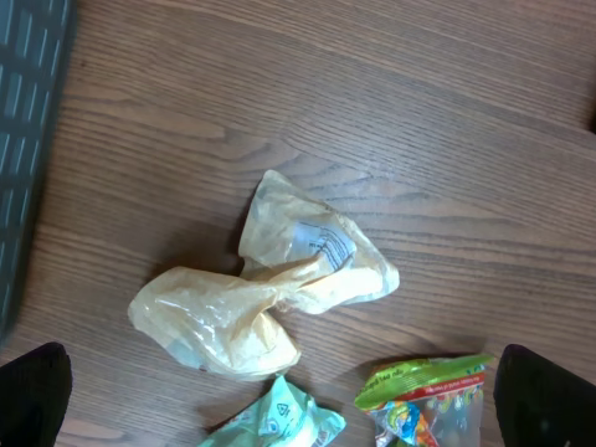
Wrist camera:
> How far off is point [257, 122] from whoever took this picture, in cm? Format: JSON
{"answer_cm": 34.3}
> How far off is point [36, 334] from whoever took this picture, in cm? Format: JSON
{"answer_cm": 33.7}
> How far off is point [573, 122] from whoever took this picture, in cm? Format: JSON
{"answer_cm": 37.3}
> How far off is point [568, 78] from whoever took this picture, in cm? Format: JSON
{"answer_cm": 37.0}
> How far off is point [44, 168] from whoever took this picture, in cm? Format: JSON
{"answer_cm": 32.1}
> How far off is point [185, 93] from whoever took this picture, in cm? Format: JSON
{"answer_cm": 33.5}
